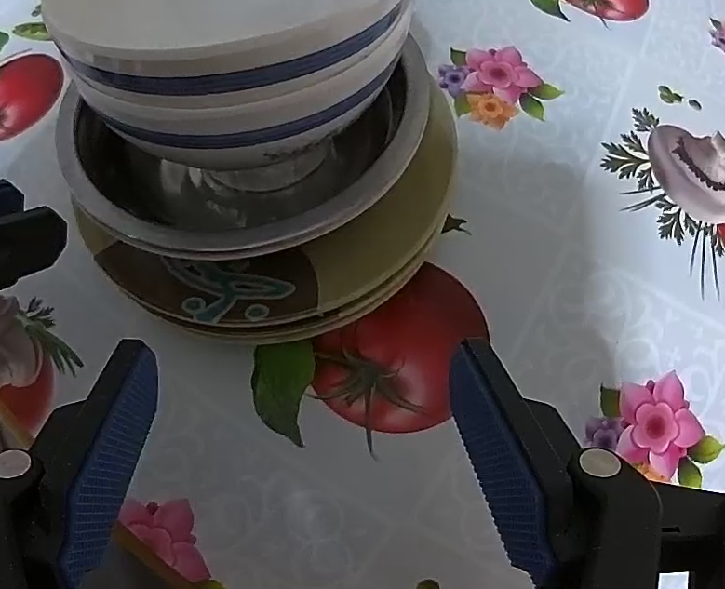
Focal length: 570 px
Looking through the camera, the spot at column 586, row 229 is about 8.8 inches away.
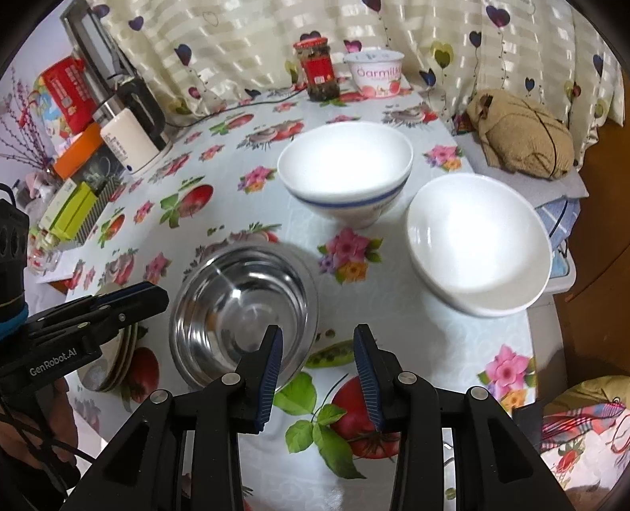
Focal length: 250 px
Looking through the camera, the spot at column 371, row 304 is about 7.4 inches away.
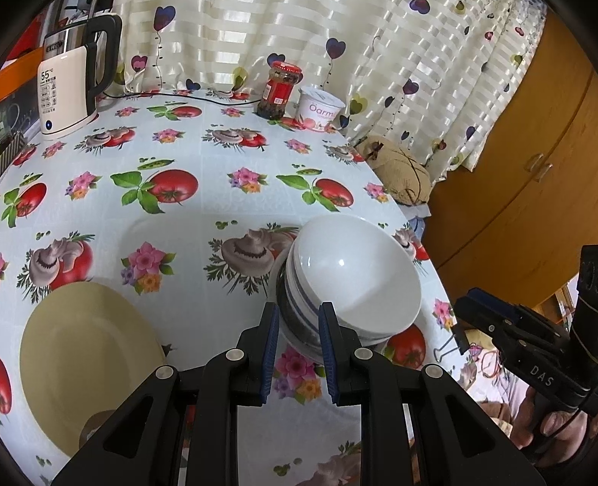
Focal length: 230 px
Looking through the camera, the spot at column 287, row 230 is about 11.1 inches away.
